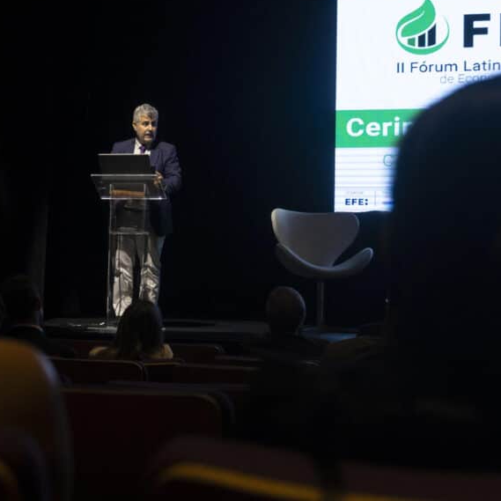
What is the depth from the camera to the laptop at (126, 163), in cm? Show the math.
Edge pixels: (98, 163), (151, 164)
Real size across the view ≈ 32.4 cm
Size in the image = sqrt((151 - 98)^2 + (164 - 163)^2) = 53 px
Focal length ≈ 820 px
Distance from the camera = focal length * real size / size in the image = 820 * 32.4 / 53 = 501.3 cm
